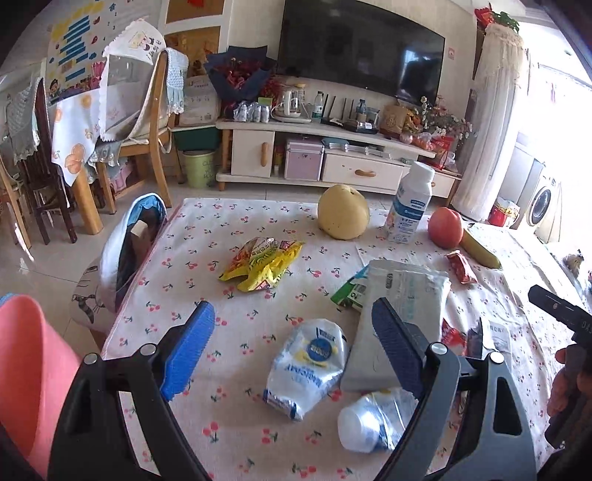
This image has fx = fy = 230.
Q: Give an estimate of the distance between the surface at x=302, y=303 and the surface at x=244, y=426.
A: 145 millimeters
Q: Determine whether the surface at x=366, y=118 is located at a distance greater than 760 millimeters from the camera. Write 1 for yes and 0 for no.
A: 1
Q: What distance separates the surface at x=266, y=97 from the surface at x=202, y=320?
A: 1456 millimeters
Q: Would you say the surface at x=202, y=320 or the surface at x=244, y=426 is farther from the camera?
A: the surface at x=244, y=426
